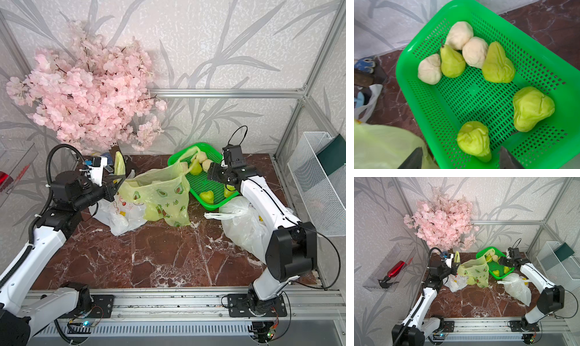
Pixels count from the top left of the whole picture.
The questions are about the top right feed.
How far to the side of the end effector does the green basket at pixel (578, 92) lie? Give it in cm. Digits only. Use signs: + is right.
17
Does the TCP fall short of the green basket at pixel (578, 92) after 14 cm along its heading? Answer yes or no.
no
